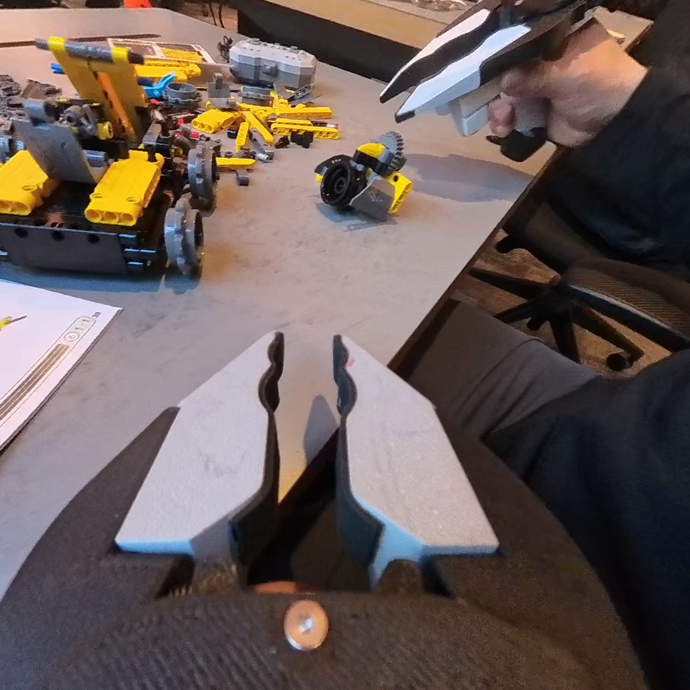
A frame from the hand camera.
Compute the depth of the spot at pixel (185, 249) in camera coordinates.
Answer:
0.189 m.
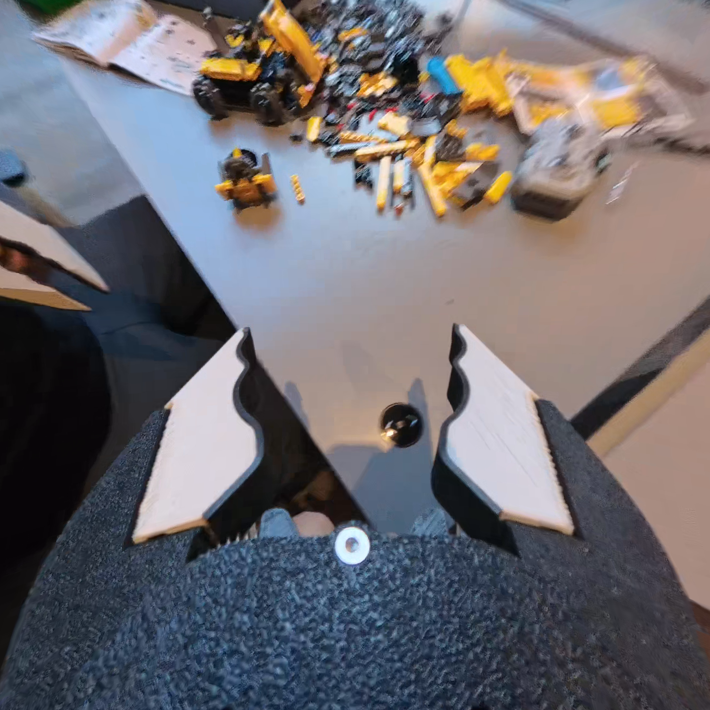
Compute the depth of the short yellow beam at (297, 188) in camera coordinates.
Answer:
0.333 m.
